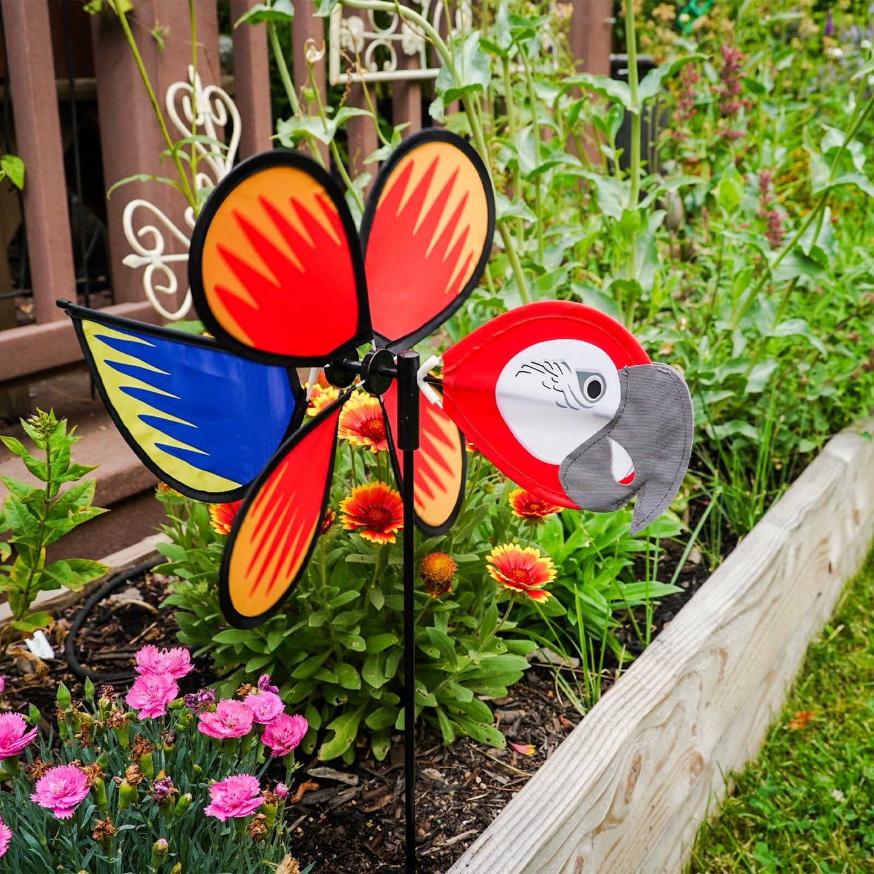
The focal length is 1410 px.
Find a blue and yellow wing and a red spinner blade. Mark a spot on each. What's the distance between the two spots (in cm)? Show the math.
Blue and yellow wing: at (189, 404), depth ≈ 106.7 cm
Red spinner blade: at (280, 524), depth ≈ 102.1 cm
Difference in the image plane ≈ 11.5 cm
Depth difference = 106.7 - 102.1 = 4.6 cm
Distance = √(difference in the image plane² + depth difference²) = √(11.5² + 4.6²) = 12.4 cm
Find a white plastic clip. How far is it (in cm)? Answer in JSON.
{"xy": [424, 384], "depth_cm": 108.0}
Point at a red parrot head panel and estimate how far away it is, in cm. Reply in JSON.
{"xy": [573, 409], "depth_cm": 104.9}
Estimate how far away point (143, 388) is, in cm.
105.6
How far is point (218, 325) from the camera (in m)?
0.946
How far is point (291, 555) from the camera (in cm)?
104.3
